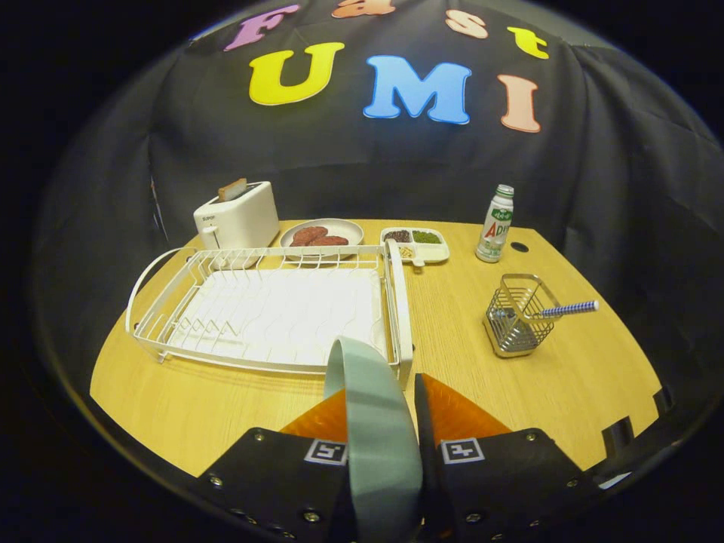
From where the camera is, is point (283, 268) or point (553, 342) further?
point (283, 268)

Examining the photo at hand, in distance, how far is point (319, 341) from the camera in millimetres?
332

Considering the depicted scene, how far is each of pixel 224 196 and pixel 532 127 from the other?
3.331 ft

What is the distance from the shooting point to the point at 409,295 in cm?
42.4

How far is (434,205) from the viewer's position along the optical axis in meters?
0.80

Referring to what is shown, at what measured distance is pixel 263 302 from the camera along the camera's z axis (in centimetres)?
40.4

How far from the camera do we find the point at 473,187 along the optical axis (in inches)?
29.98

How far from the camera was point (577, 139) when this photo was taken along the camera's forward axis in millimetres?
560

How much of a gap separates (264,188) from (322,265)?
271mm

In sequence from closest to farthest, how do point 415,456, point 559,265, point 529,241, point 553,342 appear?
1. point 415,456
2. point 553,342
3. point 559,265
4. point 529,241

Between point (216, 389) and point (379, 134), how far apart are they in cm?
81.9

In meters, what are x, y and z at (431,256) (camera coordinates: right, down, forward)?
(0.147, -0.037, 0.509)

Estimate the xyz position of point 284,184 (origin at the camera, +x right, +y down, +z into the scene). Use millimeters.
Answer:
(-260, -323, 735)

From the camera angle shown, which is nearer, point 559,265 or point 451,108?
point 559,265

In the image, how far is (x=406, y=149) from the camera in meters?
0.69

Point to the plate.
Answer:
[378,431]

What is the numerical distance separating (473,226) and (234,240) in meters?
0.64

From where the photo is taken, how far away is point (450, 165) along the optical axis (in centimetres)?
72.1

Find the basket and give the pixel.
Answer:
(514, 321)
